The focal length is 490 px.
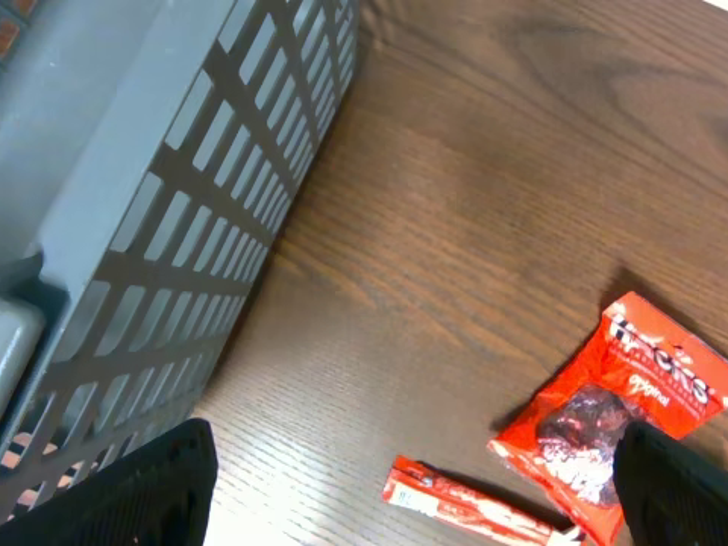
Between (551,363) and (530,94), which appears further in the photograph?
(530,94)

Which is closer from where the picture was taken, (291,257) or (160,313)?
(160,313)

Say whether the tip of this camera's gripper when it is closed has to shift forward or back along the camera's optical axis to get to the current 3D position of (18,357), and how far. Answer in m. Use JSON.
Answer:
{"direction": "forward", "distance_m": 0.025}

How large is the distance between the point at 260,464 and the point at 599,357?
0.867 feet

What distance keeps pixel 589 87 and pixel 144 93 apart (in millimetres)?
371

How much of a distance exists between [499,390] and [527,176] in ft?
0.56

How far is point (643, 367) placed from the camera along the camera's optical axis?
33.1 cm

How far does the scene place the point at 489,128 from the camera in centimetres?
39.0

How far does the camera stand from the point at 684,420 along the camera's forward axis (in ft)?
1.05

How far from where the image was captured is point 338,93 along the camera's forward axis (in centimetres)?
34.0

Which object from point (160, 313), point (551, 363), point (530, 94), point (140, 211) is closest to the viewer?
point (140, 211)

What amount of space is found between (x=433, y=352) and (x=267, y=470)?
151 mm

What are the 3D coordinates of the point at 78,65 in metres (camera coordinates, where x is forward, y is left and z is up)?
(0.403, 0.221, 0.161)

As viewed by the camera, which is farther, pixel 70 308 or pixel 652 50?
pixel 652 50

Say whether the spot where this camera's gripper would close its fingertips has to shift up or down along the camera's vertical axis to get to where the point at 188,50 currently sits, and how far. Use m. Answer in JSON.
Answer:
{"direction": "up", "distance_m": 0.089}

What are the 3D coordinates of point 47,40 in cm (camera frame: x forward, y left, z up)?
(39.6, 23.9, 17.7)

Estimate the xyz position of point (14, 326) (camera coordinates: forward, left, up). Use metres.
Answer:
(0.117, 0.078, -0.012)

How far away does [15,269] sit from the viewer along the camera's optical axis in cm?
12.2

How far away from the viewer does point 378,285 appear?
0.38 meters

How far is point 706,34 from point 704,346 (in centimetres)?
26.5

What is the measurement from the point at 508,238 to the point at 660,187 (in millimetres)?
132

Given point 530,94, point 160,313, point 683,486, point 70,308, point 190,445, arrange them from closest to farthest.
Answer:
point 683,486 → point 190,445 → point 70,308 → point 160,313 → point 530,94

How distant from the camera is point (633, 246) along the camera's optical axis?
0.37 metres

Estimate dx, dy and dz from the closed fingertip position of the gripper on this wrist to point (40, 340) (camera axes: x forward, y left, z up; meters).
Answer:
(0.032, 0.087, 0.017)

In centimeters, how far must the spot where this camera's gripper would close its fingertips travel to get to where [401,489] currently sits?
29.2

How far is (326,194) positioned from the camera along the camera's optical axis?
394 mm

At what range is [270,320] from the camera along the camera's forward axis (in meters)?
0.39
